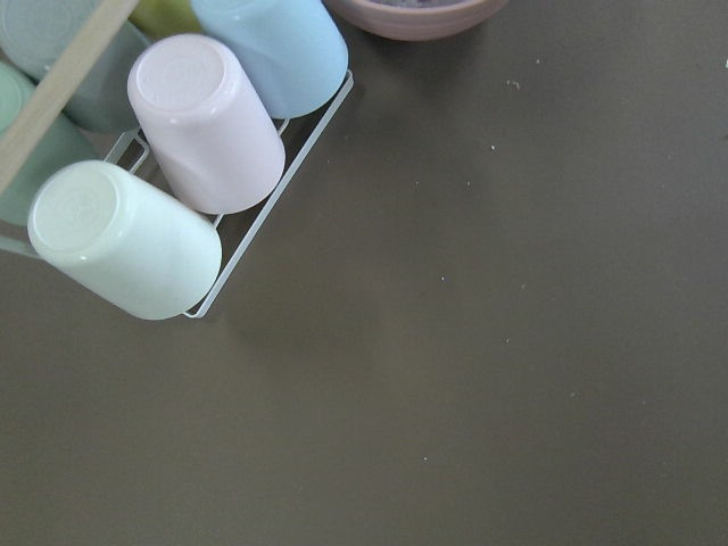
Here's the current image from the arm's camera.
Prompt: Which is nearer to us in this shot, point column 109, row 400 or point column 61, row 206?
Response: Point column 61, row 206.

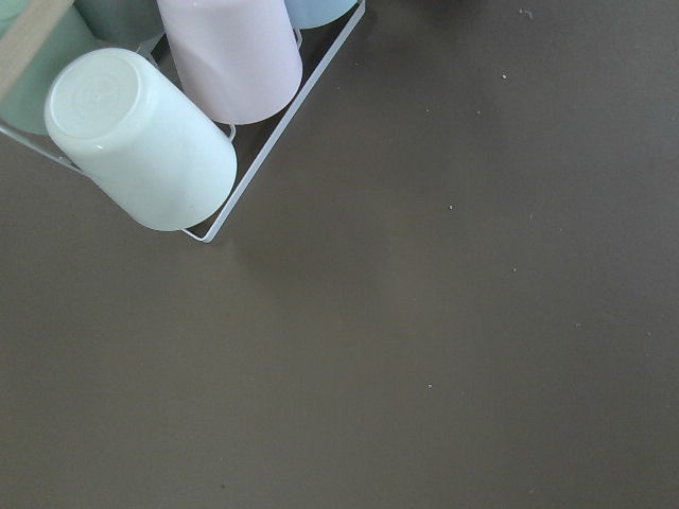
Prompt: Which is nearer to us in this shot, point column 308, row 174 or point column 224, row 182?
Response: Point column 224, row 182.

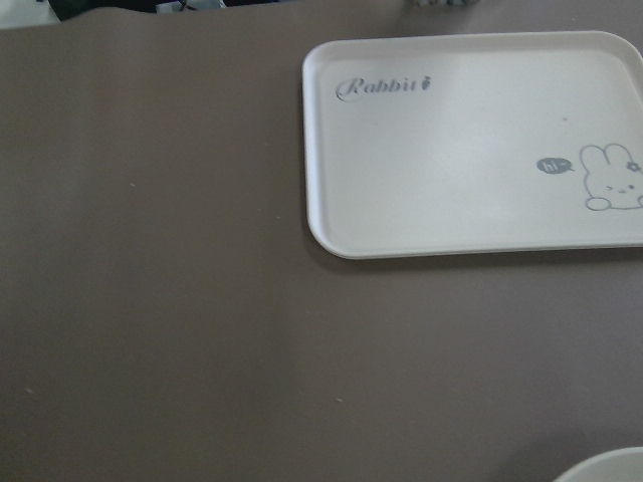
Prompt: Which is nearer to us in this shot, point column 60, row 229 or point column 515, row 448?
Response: Point column 515, row 448.

